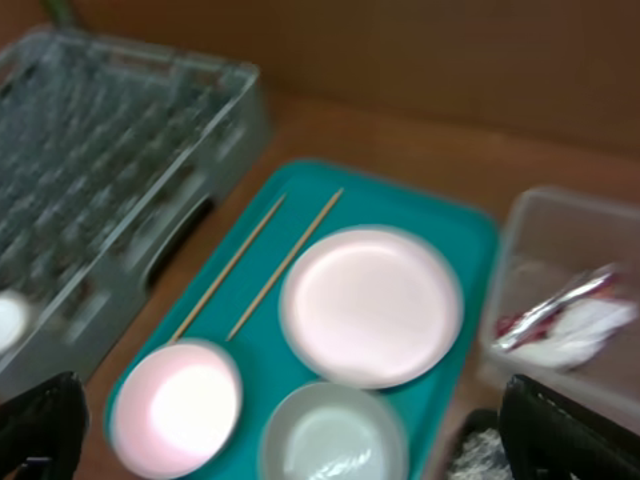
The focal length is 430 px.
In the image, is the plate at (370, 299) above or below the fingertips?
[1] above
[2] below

[1] above

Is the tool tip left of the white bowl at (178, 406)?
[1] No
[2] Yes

[1] No

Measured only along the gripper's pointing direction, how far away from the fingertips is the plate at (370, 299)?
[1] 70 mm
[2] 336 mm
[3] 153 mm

[2] 336 mm

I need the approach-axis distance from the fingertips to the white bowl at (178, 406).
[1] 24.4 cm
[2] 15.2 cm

[1] 24.4 cm

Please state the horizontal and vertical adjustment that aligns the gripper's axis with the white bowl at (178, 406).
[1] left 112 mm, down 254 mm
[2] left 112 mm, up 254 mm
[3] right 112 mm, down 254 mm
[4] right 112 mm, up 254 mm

[1] left 112 mm, down 254 mm

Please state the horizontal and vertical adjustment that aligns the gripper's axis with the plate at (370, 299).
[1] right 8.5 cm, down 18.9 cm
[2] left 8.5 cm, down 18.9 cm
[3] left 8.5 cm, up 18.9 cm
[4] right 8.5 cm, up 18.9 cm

[1] right 8.5 cm, down 18.9 cm

